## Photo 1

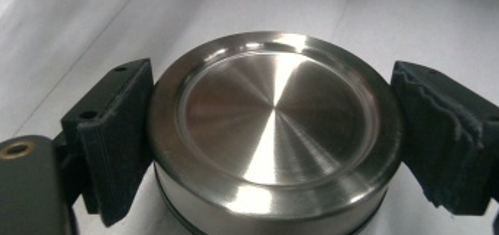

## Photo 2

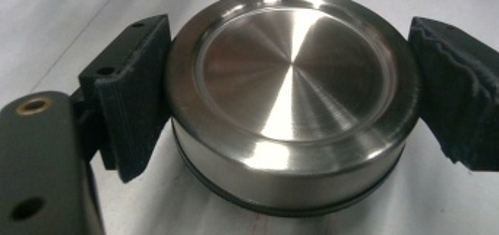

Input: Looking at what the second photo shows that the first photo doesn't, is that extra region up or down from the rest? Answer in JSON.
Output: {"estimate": "down"}
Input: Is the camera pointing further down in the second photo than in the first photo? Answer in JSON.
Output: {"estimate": "yes"}
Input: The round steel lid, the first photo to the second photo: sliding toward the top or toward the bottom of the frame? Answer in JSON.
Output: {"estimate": "toward the top"}
